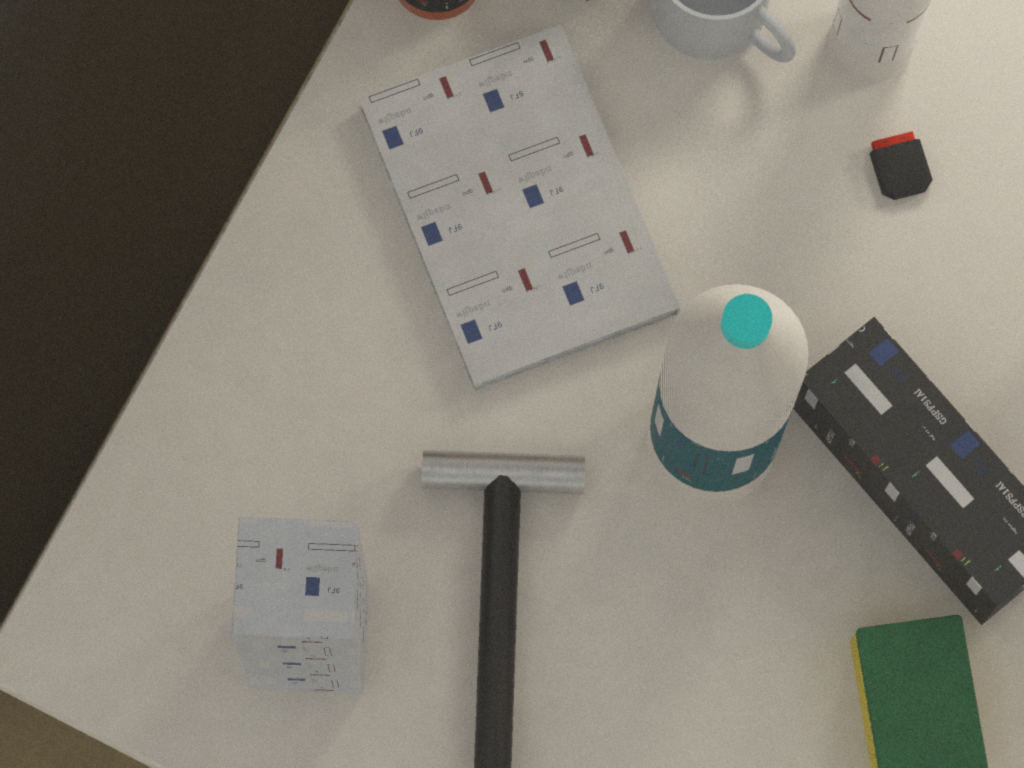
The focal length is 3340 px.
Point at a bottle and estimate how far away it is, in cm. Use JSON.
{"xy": [725, 393], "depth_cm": 203.6}
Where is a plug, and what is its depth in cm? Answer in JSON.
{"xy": [900, 166], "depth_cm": 233.0}
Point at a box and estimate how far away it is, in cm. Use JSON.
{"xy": [920, 465], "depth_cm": 221.6}
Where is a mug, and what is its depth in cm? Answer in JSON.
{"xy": [721, 28], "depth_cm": 230.1}
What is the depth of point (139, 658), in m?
2.246
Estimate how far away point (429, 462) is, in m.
2.256
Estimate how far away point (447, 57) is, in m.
2.358
